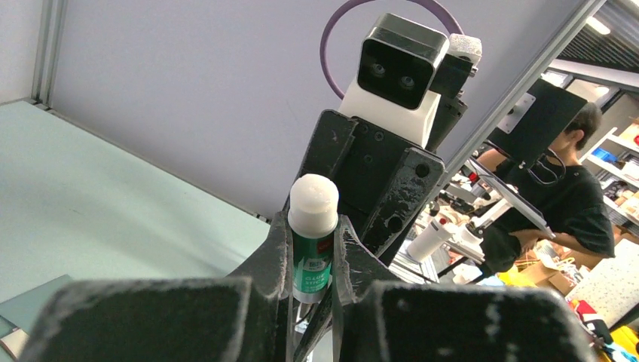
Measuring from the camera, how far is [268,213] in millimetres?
992

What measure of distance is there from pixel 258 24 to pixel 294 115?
23.0cm

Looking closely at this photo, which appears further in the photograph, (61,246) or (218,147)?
(218,147)

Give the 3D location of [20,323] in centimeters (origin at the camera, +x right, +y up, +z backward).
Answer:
(-41.7, -19.7, -44.6)

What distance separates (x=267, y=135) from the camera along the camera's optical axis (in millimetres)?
879

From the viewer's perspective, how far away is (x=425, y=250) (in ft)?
3.738

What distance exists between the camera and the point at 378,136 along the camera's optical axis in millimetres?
197

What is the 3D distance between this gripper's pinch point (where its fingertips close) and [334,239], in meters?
0.039

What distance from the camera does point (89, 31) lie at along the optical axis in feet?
2.598

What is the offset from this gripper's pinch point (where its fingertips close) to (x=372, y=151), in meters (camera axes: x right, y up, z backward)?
(0.033, 0.038, -0.050)

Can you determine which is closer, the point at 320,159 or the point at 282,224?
the point at 282,224

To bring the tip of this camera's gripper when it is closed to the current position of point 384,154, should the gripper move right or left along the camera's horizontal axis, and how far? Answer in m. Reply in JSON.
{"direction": "right", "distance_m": 0.040}

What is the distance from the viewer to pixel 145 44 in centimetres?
79.6

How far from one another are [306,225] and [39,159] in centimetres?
82.9

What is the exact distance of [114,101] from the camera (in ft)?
2.851

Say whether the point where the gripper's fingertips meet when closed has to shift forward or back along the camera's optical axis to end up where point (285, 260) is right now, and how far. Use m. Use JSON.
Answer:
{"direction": "back", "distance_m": 0.058}

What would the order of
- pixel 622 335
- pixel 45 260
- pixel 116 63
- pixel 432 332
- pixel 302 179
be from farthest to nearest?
1. pixel 622 335
2. pixel 116 63
3. pixel 45 260
4. pixel 302 179
5. pixel 432 332

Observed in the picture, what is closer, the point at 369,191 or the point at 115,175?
the point at 369,191

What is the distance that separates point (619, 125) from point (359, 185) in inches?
212.82

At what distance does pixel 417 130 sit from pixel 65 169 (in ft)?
2.606

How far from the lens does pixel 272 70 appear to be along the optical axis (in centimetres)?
80.1

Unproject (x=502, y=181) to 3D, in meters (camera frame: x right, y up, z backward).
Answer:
(0.550, 0.000, -0.984)

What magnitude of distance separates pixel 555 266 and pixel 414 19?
3.597 meters

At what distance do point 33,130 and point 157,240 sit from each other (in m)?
0.413

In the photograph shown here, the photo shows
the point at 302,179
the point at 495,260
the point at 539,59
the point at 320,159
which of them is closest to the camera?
the point at 302,179

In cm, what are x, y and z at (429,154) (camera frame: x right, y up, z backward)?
(6.0, 1.5, -18.2)

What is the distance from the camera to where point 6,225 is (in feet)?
1.780
